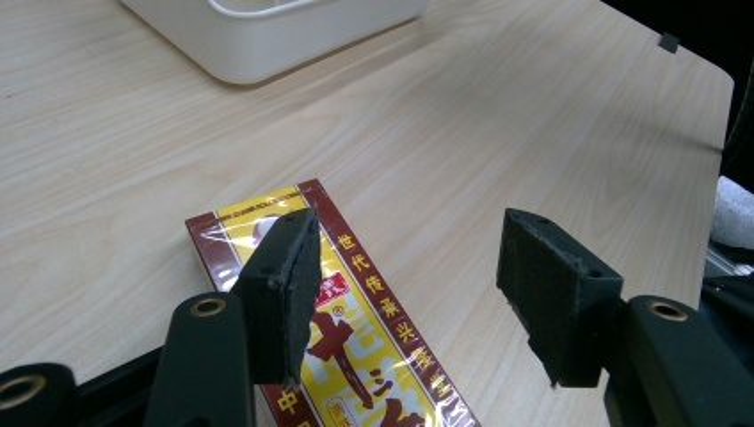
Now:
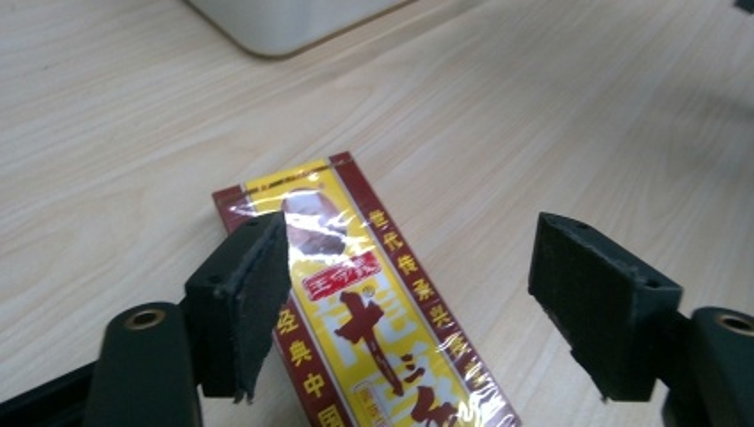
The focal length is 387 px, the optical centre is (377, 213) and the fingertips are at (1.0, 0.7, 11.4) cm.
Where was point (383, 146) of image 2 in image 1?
[349, 173]
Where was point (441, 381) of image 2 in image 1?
[408, 393]
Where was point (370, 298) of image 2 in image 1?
[340, 317]
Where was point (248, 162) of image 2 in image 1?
[217, 190]
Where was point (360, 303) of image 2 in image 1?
[331, 322]
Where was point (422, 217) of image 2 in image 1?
[386, 241]
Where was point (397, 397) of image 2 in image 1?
[367, 410]
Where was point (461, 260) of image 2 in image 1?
[424, 280]
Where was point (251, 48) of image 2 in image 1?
[222, 78]
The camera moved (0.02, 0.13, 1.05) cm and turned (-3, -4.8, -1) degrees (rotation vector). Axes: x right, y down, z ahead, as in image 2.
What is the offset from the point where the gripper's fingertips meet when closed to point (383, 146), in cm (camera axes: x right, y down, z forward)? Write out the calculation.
Match in image 1: (349, 173)
Lens distortion: small
Without the rotation = (349, 173) rotated by (3, 4.8, 1) degrees = (382, 152)
Shift in y = 152 - 146 = 6 px, too small to triangulate
Estimated depth ~ 20.6 cm
Right of the camera = (x - centre x) * depth / focal length = (383 - 377) * 20.6 / 387 = 0.3 cm
Down from the camera = (y - centre y) * depth / focal length = (146 - 213) * 20.6 / 387 = -3.6 cm
Offset = (right, down, depth) - fingertips = (0.3, -3.6, 20.6) - (1.0, 0.7, 11.4) = (-0.7, -4.3, 9.2) cm
Is that point where the fingertips would close? no
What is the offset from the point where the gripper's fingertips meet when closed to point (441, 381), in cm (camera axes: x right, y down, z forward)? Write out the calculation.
Match in image 1: (408, 393)
Lens distortion: small
Without the rotation = (408, 393) rotated by (3, 4.8, 1) degrees = (437, 371)
Shift in y = 371 - 381 = -10 px
Pixels from centre = 371 - 213 = 158 px
Depth = (focal length * move down - pixels from centre * move ahead) / shift = (387 * 0.13 - 158 * 1.05) / (-10) = (50.31 - 165.9) / (-10) = -115.59 / (-10) = 11.6 cm
Right of the camera = (x - centre x) * depth / focal length = (441 - 377) * 11.6 / 387 = 1.9 cm
Down from the camera = (y - centre y) * depth / focal length = (381 - 213) * 11.6 / 387 = 5.0 cm
Offset = (right, down, depth) - fingertips = (1.9, 5.0, 11.6) - (1.0, 0.7, 11.4) = (0.9, 4.3, 0.2) cm
Is that point where the fingertips would close? no
